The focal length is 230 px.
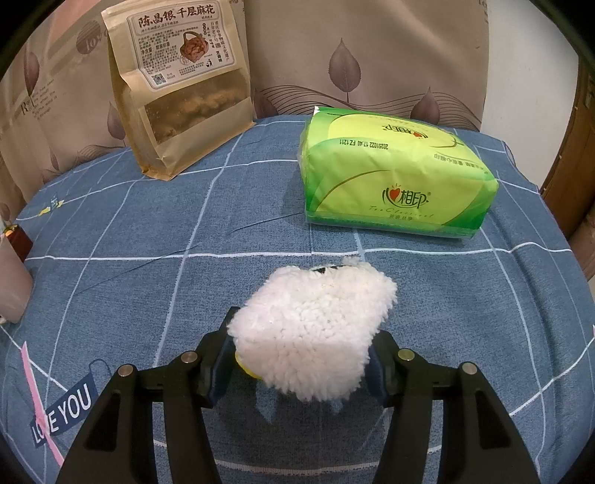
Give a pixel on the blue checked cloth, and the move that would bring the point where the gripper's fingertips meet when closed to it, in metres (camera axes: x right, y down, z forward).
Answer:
(149, 223), offset (-0.136, -0.063, 0.049)

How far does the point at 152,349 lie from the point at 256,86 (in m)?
0.370

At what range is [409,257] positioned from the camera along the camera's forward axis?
0.143 m

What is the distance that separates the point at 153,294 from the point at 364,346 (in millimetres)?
135

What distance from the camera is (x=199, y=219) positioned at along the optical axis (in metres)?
0.176

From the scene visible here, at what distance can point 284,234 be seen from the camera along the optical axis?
0.160 meters

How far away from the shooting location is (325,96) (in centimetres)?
30.9

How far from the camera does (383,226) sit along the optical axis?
0.147 metres

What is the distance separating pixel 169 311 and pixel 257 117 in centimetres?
33.2

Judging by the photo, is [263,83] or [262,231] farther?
[263,83]

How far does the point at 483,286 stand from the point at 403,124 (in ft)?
0.425

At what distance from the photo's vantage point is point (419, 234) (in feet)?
0.487

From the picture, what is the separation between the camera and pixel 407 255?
144 millimetres

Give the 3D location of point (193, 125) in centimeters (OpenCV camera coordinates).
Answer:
(-12.0, -14.7, 21.7)

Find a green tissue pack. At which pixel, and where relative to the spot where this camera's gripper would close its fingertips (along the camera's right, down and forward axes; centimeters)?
(394, 175), offset (5.7, -8.2, -0.8)

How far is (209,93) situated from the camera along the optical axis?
21.5cm

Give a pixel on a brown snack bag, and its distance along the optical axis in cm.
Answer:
(182, 82), 17.9 cm

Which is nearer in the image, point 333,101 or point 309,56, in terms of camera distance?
point 309,56

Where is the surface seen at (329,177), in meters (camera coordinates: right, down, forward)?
(0.020, -0.045, 0.130)

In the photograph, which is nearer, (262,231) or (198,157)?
(262,231)
